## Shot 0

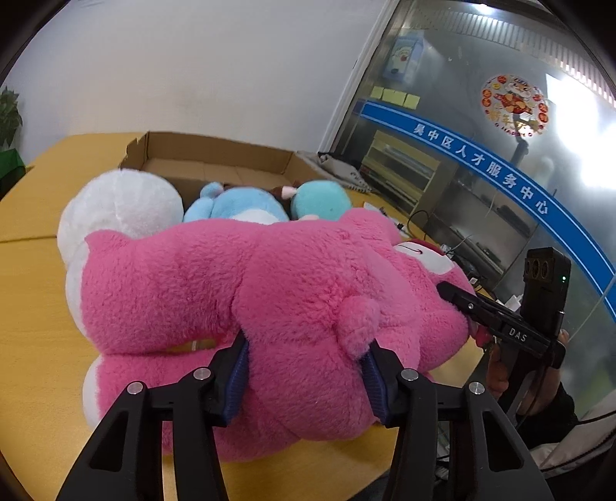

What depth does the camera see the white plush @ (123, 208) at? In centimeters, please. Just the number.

17.4

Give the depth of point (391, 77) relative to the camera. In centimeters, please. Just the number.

90.7

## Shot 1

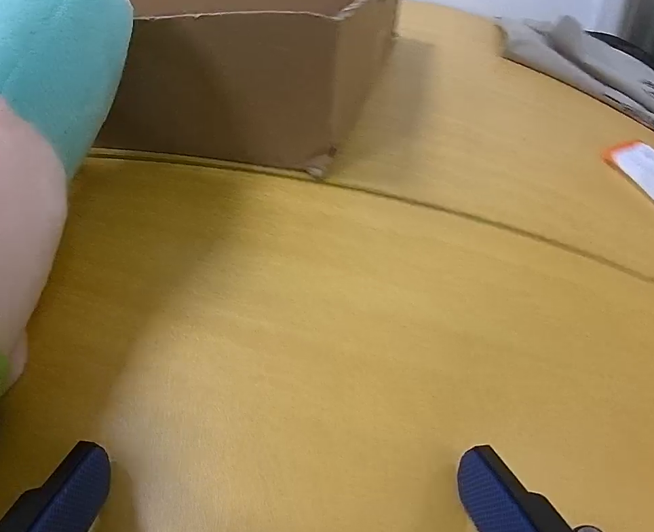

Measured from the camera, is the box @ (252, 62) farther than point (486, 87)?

no

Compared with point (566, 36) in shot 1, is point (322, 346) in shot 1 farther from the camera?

no

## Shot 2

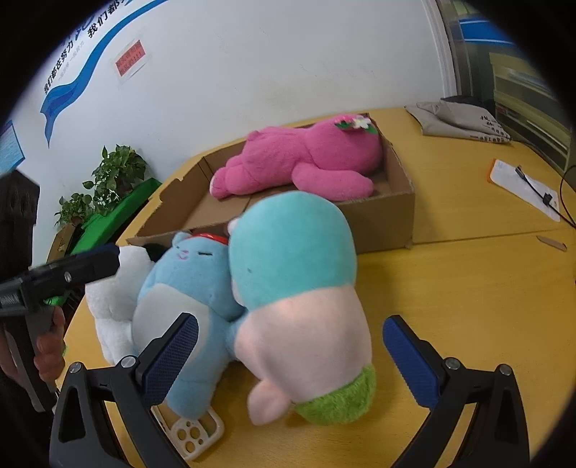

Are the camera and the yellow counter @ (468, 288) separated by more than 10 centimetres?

yes

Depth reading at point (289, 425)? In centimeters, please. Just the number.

15.3

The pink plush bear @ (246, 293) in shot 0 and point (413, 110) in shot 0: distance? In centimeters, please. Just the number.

119.9

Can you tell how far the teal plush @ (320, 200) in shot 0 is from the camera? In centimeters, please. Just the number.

34.3

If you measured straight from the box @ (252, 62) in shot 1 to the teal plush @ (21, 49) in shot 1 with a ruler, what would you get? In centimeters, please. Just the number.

9.8

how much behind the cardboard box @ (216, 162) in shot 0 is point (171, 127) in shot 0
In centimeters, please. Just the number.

18.3

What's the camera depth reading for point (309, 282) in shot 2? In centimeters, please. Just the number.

13.7

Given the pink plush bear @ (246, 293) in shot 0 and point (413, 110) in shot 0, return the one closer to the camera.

pink plush bear @ (246, 293) in shot 0

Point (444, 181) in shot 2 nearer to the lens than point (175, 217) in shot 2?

yes

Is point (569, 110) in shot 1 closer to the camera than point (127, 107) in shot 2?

yes

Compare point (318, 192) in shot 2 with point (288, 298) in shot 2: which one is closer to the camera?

point (288, 298) in shot 2

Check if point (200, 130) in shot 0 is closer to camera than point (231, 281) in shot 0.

no

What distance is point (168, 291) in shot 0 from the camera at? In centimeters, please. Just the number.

10.3

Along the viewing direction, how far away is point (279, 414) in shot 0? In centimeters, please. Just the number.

9.2

